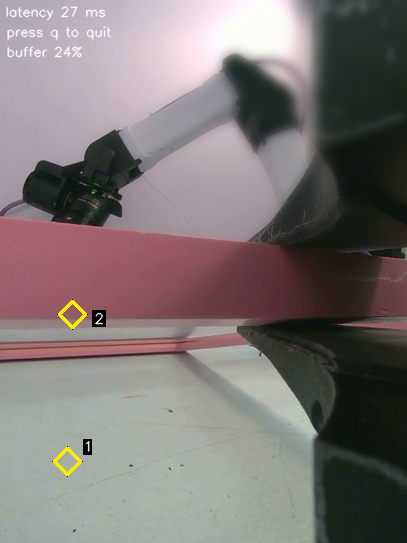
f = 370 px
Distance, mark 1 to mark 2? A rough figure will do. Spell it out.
seventeen centimetres

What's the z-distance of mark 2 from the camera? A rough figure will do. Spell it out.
seven centimetres

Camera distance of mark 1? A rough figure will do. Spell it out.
twenty-one centimetres

